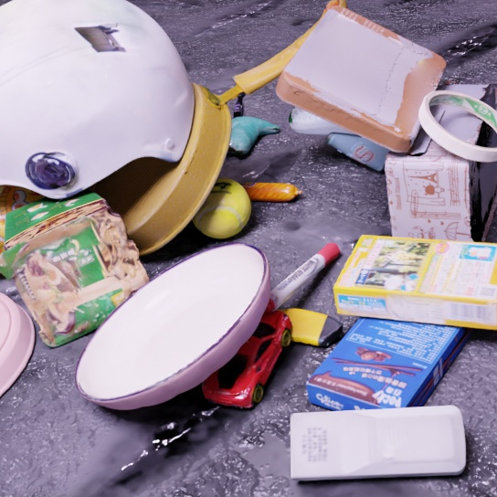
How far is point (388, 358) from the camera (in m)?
0.682
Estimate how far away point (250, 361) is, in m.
0.694
